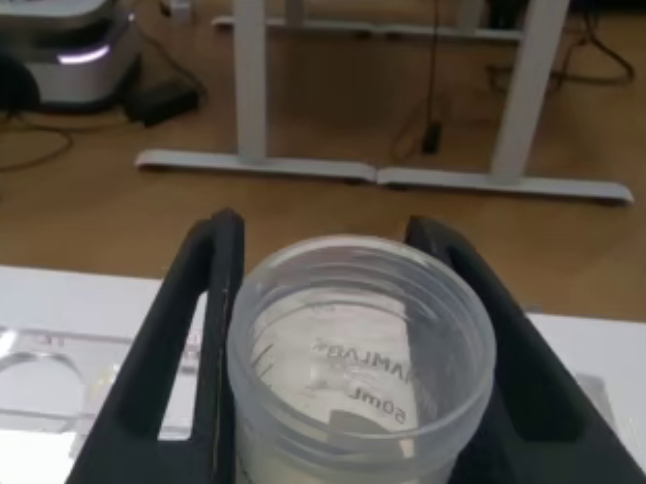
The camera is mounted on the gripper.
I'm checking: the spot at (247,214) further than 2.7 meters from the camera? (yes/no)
no
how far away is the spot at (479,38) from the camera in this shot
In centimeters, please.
roughly 236.5 centimeters
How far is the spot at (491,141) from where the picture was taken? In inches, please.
roughly 71.9 inches
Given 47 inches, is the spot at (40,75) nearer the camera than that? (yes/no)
no
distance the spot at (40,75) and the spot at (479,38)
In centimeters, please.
roughly 144.0 centimeters
